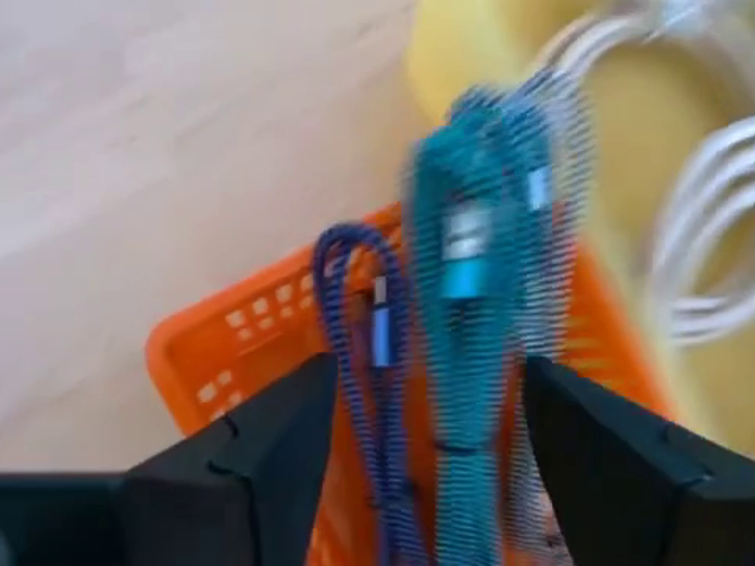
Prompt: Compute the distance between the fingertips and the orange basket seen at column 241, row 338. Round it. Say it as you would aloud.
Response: Six centimetres.

